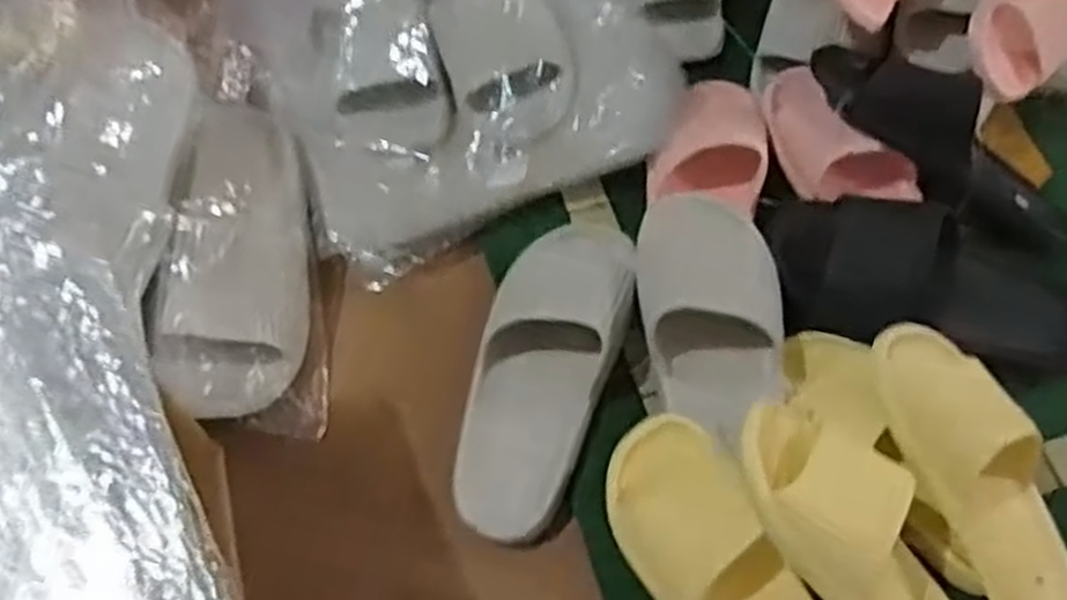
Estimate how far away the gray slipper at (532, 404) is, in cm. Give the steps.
Edges: (590, 223), (486, 538)
Physical size across the view: about 26.5 cm
Size in the image = sqrt((590 - 486)^2 + (538 - 223)^2) = 332 px
Focal length: about 900 px
Distance from the camera = focal length * physical size / size in the image = 900 * 26.5 / 332 = 71.8 cm
